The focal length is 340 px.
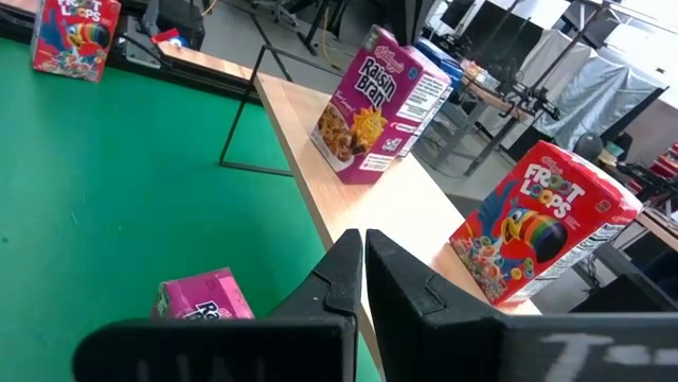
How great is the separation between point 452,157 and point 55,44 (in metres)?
3.674

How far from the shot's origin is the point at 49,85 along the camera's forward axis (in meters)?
0.443

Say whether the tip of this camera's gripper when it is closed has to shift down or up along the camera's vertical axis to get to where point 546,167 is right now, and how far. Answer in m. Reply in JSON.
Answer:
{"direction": "up", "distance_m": 0.035}

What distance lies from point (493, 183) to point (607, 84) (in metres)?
1.551

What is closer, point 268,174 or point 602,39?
point 268,174

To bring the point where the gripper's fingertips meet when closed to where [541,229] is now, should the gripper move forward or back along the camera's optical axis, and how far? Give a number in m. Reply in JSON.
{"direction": "forward", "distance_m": 0.145}

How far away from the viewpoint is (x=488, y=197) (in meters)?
0.294

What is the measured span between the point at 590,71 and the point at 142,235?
4626mm

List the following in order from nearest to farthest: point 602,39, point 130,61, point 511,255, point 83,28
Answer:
point 511,255
point 83,28
point 130,61
point 602,39

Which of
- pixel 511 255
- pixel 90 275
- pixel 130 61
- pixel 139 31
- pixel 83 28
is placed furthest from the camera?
pixel 139 31

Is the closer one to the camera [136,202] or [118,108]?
[136,202]

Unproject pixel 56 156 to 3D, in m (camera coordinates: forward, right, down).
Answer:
(0.365, -0.300, -0.035)

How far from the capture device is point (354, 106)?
0.306 metres

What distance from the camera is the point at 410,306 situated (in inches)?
2.44

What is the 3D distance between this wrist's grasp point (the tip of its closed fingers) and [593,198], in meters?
0.203

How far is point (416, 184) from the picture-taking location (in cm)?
39.1

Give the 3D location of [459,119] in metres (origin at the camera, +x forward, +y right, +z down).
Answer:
(3.326, 1.195, -0.676)

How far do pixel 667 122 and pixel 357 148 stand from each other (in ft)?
15.675

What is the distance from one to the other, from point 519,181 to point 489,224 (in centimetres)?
4.2

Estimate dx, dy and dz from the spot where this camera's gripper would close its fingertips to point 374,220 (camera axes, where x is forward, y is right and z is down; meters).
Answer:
(0.182, 0.022, 0.008)

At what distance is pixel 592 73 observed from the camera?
12.014 feet

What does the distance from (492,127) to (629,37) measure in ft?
6.069

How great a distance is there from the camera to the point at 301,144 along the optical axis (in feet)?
1.088

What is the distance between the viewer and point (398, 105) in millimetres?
276

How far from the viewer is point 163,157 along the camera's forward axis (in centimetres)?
44.4

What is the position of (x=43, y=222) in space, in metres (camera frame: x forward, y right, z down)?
(0.305, -0.262, 0.030)

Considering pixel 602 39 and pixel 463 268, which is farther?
pixel 602 39
